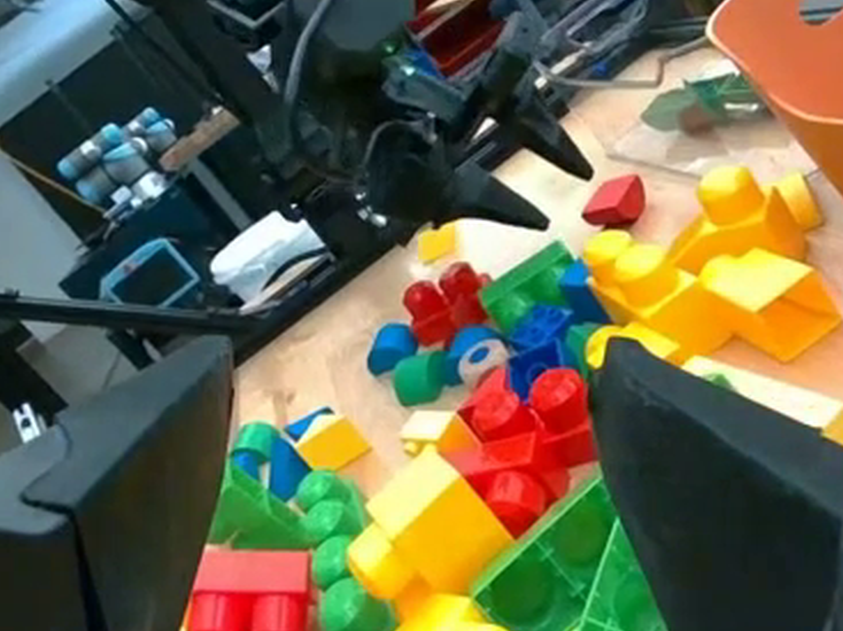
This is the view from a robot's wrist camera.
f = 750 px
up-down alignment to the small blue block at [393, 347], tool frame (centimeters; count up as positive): -21.3
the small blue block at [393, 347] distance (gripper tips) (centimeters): 44.1
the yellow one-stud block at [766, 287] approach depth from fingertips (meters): 0.197
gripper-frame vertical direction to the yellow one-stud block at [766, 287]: down
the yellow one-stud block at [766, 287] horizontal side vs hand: right
